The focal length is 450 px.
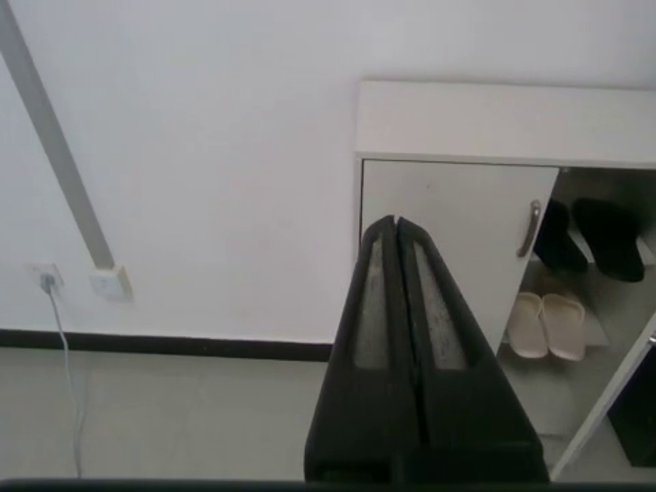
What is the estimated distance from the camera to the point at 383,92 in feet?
2.098

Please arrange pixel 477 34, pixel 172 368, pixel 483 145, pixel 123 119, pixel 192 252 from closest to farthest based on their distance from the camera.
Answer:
1. pixel 483 145
2. pixel 477 34
3. pixel 123 119
4. pixel 192 252
5. pixel 172 368

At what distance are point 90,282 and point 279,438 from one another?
52.1 centimetres

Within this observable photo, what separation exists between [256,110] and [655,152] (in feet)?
1.834

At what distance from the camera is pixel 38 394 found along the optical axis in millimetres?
1074

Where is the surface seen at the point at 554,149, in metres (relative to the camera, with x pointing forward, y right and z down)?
(0.486, 0.254, -0.108)

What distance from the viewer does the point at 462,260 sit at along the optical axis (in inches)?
22.29

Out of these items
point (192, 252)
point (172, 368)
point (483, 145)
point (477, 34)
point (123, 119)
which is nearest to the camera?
point (483, 145)

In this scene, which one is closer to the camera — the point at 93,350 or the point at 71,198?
the point at 71,198

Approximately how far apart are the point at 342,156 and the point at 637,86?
0.480m

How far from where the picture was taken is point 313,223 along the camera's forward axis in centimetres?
86.1

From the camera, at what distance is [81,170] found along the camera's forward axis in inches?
32.58

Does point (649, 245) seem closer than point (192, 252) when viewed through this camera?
Yes

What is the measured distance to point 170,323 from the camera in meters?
1.068

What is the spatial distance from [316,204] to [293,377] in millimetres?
465

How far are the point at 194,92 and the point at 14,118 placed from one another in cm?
31.5

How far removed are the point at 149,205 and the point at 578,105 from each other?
0.742m

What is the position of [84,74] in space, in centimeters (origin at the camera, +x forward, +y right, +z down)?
(72.1, -37.7, -26.6)

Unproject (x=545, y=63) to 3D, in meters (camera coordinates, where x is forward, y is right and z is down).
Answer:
(0.654, 0.329, -0.276)

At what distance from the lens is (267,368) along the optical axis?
1.096 m

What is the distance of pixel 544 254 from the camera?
2.057 feet

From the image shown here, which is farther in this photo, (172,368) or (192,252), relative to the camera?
(172,368)

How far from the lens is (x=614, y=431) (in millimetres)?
948
